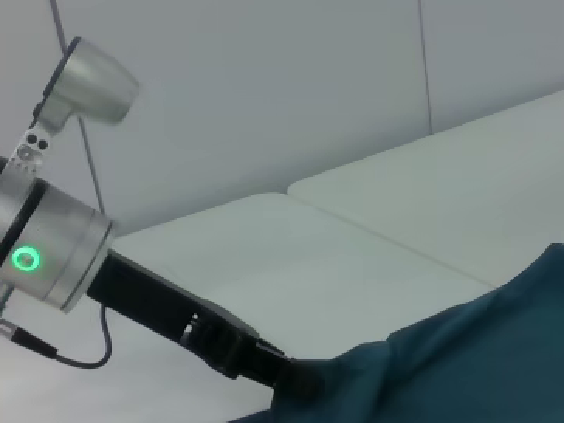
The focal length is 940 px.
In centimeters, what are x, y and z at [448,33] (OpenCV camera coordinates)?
(18.3, -19.5, 102.7)

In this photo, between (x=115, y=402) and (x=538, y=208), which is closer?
(x=115, y=402)

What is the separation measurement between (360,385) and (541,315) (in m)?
0.141

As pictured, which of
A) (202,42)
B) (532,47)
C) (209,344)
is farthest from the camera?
(532,47)

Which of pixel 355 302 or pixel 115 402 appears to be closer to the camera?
pixel 115 402

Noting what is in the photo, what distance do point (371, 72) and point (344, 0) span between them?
0.277ft

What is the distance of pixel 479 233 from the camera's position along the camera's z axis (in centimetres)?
76.3

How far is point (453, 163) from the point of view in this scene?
932mm

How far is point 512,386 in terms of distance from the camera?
0.543 metres

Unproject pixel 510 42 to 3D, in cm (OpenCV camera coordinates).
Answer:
(26.1, -19.3, 107.2)

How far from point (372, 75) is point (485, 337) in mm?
457

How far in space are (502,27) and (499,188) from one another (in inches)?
11.27

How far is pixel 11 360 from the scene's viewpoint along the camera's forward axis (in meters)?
0.682

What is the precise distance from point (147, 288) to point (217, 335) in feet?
0.160

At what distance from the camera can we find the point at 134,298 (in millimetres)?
488

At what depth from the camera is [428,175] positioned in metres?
0.909

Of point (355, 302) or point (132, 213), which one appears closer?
point (355, 302)

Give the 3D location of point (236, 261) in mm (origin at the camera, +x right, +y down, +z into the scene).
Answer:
(-38, 42, 787)

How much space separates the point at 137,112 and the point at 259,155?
141mm

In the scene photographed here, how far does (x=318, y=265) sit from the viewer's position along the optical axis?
754 mm

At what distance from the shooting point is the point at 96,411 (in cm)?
59.6

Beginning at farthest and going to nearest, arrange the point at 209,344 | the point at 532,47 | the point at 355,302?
the point at 532,47 > the point at 355,302 > the point at 209,344

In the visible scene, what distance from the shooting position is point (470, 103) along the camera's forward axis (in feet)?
3.518
